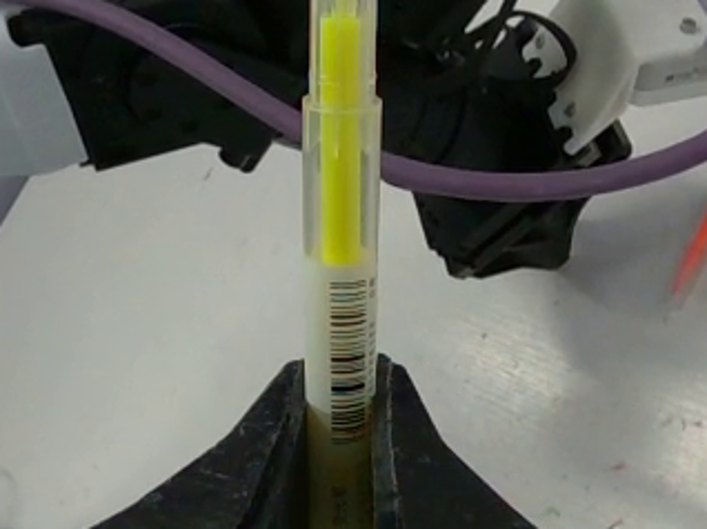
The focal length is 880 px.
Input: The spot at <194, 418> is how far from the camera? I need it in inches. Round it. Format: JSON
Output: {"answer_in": 23}
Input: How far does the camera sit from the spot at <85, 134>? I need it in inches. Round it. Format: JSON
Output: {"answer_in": 11}
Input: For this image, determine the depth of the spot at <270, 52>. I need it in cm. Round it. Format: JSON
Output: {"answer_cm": 29}
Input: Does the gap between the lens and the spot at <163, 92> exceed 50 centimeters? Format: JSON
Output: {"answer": false}
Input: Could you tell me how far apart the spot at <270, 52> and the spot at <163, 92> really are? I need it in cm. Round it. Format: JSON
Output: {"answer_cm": 4}
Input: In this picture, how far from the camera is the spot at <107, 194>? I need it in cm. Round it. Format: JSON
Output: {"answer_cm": 72}
